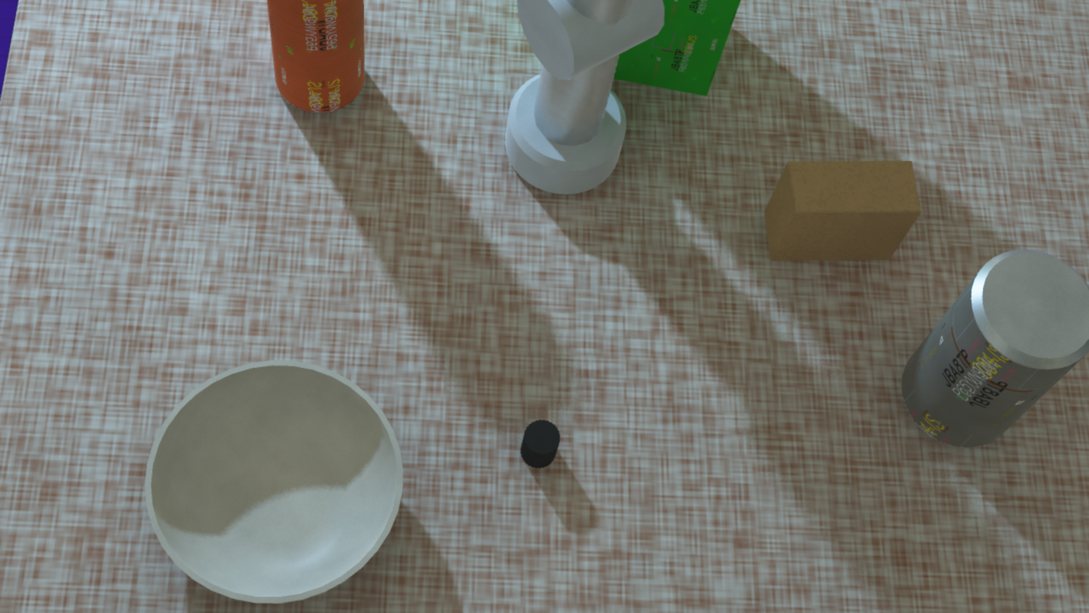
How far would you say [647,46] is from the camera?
2.986 feet

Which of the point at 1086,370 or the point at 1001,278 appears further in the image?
the point at 1086,370

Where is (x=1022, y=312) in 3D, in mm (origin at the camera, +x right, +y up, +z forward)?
(237, -3, 765)

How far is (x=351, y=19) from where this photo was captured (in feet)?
2.765

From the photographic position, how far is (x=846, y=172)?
0.863 metres

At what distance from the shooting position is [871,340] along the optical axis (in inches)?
34.94

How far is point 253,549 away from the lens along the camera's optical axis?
0.796 meters

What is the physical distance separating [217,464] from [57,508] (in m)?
0.084

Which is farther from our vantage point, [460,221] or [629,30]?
[460,221]

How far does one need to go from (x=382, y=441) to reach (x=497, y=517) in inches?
2.94

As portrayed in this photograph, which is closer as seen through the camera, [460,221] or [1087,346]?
[1087,346]

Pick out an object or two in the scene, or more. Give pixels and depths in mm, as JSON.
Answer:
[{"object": "can", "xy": [998, 348], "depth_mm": 759}, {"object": "box", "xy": [841, 210], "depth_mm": 852}]

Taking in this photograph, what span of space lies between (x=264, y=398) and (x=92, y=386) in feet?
0.314

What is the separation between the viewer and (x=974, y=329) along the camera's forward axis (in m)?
0.769

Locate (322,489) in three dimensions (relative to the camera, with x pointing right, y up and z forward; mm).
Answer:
(-117, -97, 813)

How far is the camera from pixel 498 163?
91.3 cm

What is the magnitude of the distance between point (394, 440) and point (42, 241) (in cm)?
24.0

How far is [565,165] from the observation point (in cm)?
87.8
